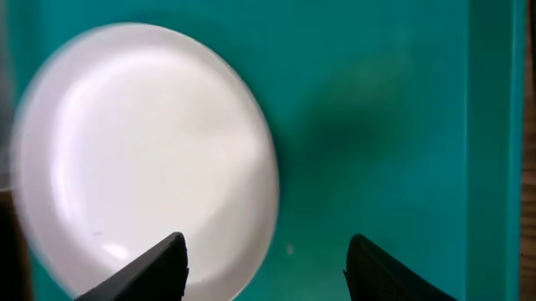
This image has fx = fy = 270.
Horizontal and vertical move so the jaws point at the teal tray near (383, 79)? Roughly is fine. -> 7 cm to the right / 4 cm up
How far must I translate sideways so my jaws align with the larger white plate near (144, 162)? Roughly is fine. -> 8 cm to the left
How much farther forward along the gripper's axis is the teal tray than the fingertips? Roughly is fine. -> around 8 cm
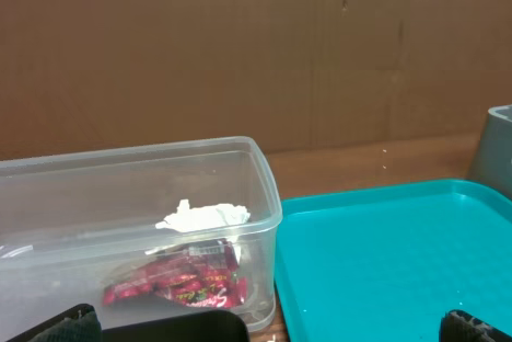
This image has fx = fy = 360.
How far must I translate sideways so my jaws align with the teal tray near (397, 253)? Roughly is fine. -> 13 cm to the right
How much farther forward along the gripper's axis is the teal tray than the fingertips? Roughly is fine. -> around 24 cm
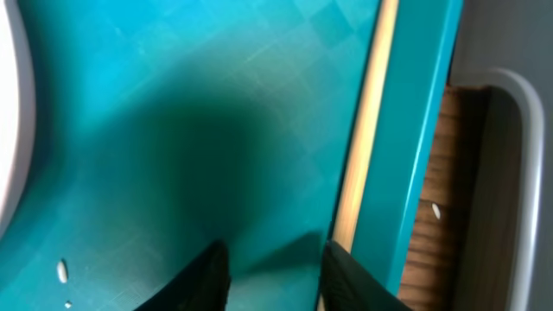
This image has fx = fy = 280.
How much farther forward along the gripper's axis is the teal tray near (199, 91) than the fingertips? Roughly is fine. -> around 2 cm
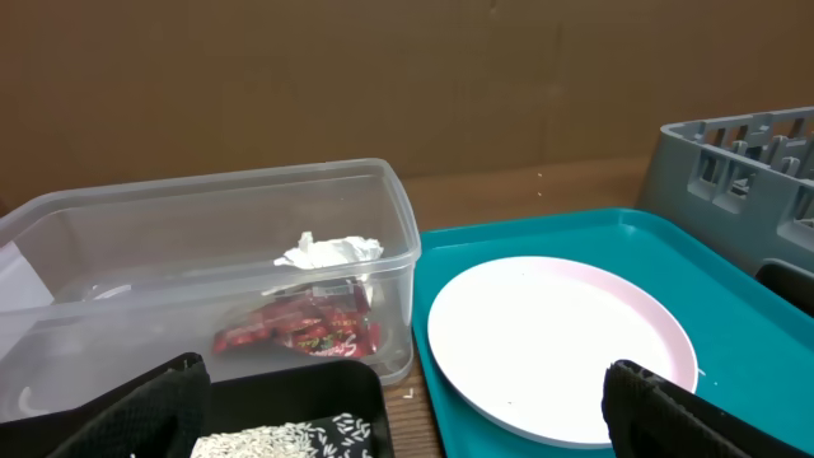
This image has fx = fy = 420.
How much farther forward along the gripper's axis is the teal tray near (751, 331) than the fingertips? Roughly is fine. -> around 19 cm
